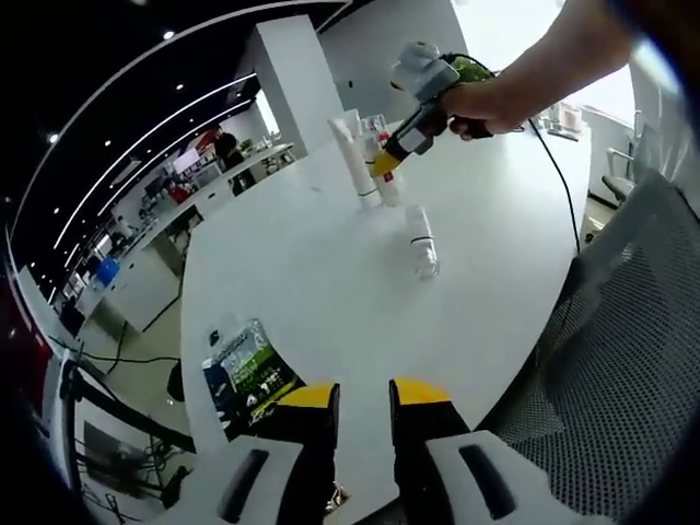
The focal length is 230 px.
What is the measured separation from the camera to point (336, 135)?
321mm

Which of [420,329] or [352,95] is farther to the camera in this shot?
[352,95]

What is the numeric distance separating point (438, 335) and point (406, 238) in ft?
0.53

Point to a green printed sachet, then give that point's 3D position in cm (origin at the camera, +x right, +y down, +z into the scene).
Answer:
(246,370), at (-13.6, 11.2, 23.5)

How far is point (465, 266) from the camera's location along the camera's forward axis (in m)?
0.26

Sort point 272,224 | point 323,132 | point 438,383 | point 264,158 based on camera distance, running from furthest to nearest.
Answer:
1. point 323,132
2. point 264,158
3. point 272,224
4. point 438,383

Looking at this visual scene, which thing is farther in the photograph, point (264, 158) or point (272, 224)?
point (264, 158)

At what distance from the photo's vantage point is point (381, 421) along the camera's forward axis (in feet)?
0.54

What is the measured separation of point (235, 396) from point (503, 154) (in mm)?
757

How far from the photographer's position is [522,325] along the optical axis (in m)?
0.18

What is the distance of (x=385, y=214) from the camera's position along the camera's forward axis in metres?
0.39

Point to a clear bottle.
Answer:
[420,243]

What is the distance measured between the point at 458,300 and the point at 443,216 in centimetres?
16.7

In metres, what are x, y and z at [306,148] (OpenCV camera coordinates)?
(-0.645, -1.523, 2.390)

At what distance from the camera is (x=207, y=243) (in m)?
0.61

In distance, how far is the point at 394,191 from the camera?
328mm

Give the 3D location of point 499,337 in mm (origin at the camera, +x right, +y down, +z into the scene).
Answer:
(129, 57, 183)

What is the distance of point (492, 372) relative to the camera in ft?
0.54

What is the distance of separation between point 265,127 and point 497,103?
18.719 feet
